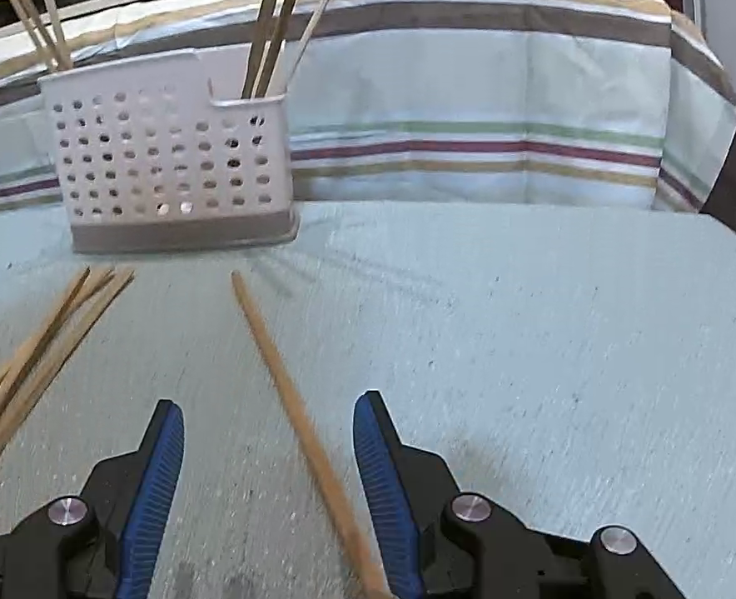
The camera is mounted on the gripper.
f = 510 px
What is the depth value of the single chopstick at pixel (305, 441)? No need to be exact. Approximately 18 centimetres.
Looking at this photo, what's the depth of the striped tablecloth at pixel (430, 99)? No need to be exact. Approximately 49 centimetres.
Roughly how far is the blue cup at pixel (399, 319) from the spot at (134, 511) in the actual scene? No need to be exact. No blue cup visible.
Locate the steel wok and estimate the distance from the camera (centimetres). Can't see any steel wok.
Point to the caddy, then give the depth in centimetres. (172, 166), 33 centimetres
Are the camera and the spot at (475, 592) separated by more than 3 centimetres? Yep.
